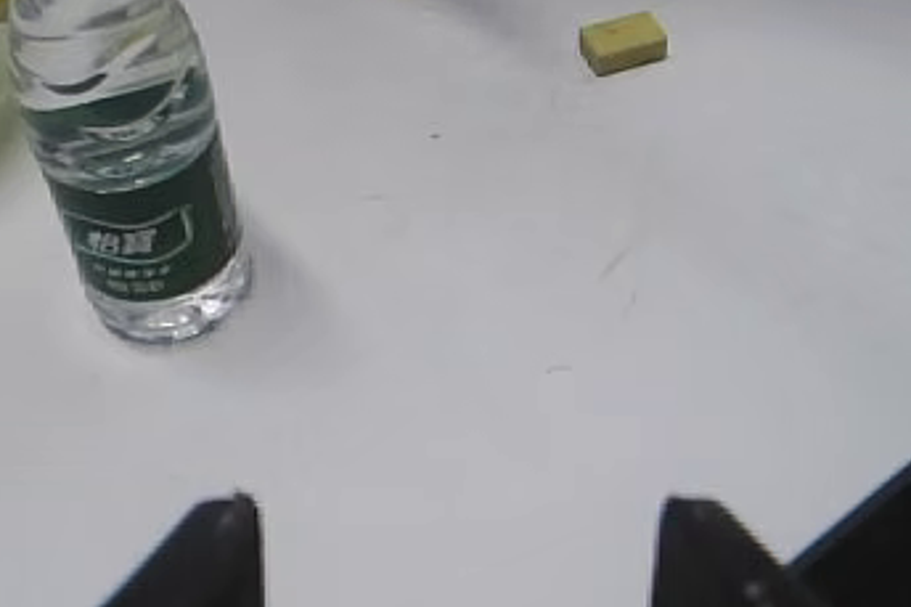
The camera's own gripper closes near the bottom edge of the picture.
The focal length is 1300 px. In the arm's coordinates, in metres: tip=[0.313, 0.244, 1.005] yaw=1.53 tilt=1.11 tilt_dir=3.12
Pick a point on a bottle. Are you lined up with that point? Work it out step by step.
Bottle: at (109, 64)
Spot straight below the gripper: below the image
Offset right in the image ≈ -0.098 m
Offset up in the image ≈ 0.226 m
Image right, in the arm's axes = (cos(yaw), sin(yaw)) = (cos(1.53), sin(1.53)) = (0.041, 0.999)
Image up, in the arm's axes = (-sin(yaw), cos(yaw)) = (-0.999, 0.041)
Move = offset right × image right + offset up × image up = -0.098 × (0.041, 0.999) + 0.226 × (-0.999, 0.041) = (-0.230, -0.089) m
Goal = tip + move = (0.313, 0.244) + (-0.230, -0.089) = (0.083, 0.155) m
Length of the move = √((-0.230)² + (-0.089)²) = 0.247 m
Lined up (within 0.02 m)? 0.247 ≥ 0.02, so no
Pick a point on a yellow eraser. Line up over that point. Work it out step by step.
Yellow eraser: at (621, 43)
Spot straight below the gripper: below the image
Offset right in the image ≈ 0.066 m
Offset up in the image ≈ 0.364 m
Image right, in the arm's axes = (cos(yaw), sin(yaw)) = (cos(1.53), sin(1.53)) = (0.041, 0.999)
Image up, in the arm's axes = (-sin(yaw), cos(yaw)) = (-0.999, 0.041)
Move = offset right × image right + offset up × image up = 0.066 × (0.041, 0.999) + 0.364 × (-0.999, 0.041) = (-0.361, 0.081) m
Goal = tip + move = (0.313, 0.244) + (-0.361, 0.081) = (-0.048, 0.325) m
Length of the move = √((-0.361)² + 0.081²) = 0.370 m
Already lined up (within 0.02 m)? 0.370 ≥ 0.02, so no
